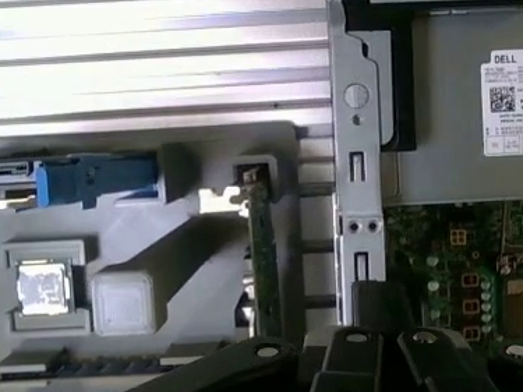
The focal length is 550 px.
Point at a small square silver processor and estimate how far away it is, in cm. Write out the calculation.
Location: (42, 281)
Endpoints: (17, 288), (71, 288)
Span in pixels = 71 - 17 = 54 px
Real span ≈ 3.6 cm
Distance = focal length · real span / span in pixels = 550 · 3.6 / 54 = 36.7 cm
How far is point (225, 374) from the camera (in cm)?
10.1
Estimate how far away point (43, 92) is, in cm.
37.6
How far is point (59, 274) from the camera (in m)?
0.364
